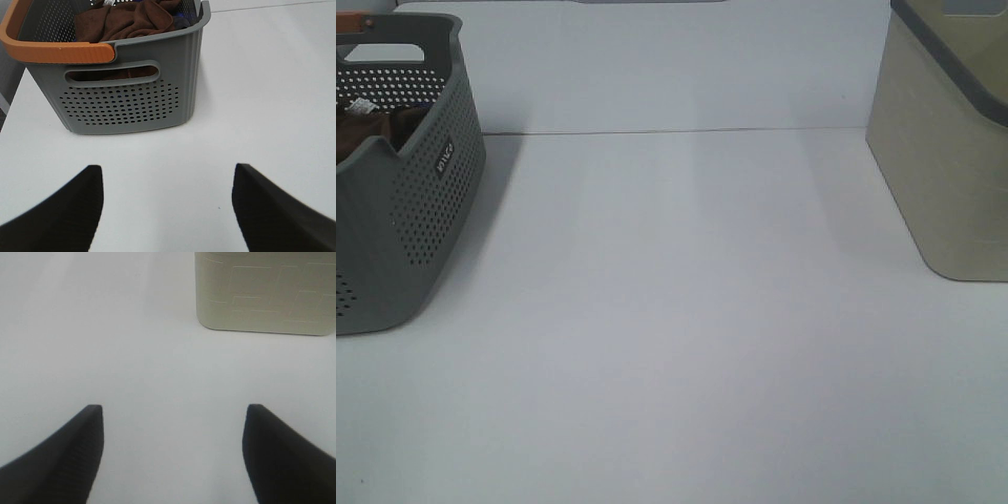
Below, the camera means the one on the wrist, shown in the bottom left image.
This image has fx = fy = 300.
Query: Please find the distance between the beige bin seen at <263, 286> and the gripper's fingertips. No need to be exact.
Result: About 31 cm from the beige bin seen at <263, 286>.
